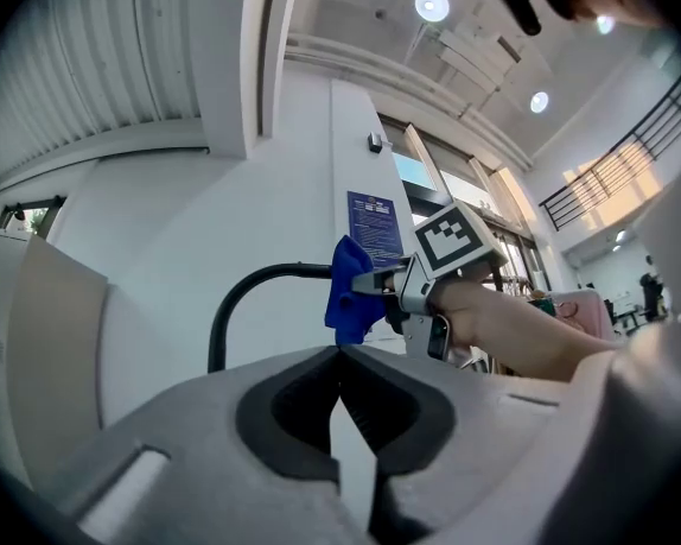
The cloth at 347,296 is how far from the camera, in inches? Somewhere near 9.9 in.
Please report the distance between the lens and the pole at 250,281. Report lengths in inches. About 9.8 in from the camera.
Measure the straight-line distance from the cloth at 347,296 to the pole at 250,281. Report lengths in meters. ~0.143 m
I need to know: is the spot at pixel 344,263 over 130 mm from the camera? yes
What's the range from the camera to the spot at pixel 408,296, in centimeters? Roughly 17.1 cm from the viewpoint.
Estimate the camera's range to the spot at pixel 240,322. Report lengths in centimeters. Close to 61.9 cm.
